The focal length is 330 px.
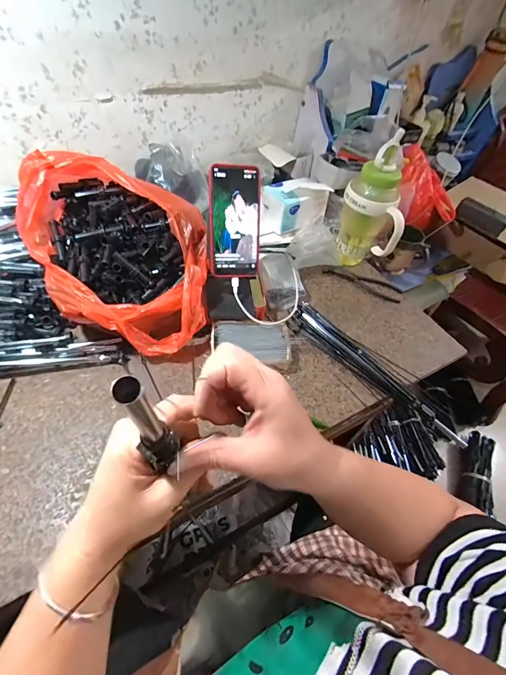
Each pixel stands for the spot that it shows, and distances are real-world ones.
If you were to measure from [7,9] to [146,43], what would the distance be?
0.671 feet

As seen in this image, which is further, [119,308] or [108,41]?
[108,41]

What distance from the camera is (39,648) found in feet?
0.66

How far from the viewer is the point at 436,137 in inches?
41.49

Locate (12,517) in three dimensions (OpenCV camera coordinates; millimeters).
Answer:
(-281, 210, 384)

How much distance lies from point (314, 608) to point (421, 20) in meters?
1.22

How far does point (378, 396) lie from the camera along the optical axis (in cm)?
54.9

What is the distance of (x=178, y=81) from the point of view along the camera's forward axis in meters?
0.66

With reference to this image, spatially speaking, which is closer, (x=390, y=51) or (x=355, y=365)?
(x=355, y=365)

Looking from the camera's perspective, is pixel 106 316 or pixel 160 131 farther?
pixel 160 131

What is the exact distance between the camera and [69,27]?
523 millimetres

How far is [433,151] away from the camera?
1.08 meters

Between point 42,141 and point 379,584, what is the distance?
0.92 metres

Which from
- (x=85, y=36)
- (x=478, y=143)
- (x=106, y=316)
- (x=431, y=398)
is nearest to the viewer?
(x=106, y=316)

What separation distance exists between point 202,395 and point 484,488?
1393 mm

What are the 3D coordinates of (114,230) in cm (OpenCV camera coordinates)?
(-21.7, -16.8, 51.6)

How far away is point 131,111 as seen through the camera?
653 millimetres

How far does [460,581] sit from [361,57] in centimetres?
104.1

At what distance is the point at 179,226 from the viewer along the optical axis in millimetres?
504

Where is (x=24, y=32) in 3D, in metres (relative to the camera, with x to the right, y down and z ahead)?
(-0.351, -0.467, 0.504)

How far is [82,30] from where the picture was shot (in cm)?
53.2

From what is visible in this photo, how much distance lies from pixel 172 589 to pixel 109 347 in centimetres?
87.6

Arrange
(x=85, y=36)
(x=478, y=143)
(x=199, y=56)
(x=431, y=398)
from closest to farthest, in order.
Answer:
(x=85, y=36)
(x=199, y=56)
(x=478, y=143)
(x=431, y=398)
